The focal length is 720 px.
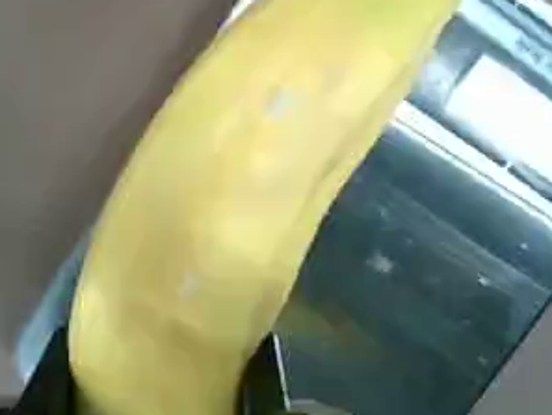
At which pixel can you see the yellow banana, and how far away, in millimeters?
(240, 214), 124 millimeters

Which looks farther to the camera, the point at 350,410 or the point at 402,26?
the point at 350,410

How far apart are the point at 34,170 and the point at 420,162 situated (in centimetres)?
13.0

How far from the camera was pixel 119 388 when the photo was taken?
12.9 cm

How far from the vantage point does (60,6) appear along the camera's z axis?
0.23m

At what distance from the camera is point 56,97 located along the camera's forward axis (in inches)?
9.37

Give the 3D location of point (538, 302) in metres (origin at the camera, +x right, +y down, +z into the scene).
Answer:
(0.087, 0.031, 0.255)

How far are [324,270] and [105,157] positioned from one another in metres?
0.08

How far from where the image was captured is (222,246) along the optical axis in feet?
0.41

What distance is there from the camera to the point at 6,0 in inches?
8.86

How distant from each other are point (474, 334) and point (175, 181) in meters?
0.16

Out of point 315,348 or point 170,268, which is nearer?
point 170,268

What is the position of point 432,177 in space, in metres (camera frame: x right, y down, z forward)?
(0.049, -0.010, 0.236)

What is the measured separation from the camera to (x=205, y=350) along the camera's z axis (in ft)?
0.42

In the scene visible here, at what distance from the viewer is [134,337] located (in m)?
0.13

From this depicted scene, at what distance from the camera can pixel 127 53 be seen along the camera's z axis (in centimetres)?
23.7

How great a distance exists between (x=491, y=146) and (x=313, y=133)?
13.0 cm

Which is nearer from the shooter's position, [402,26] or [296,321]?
[402,26]
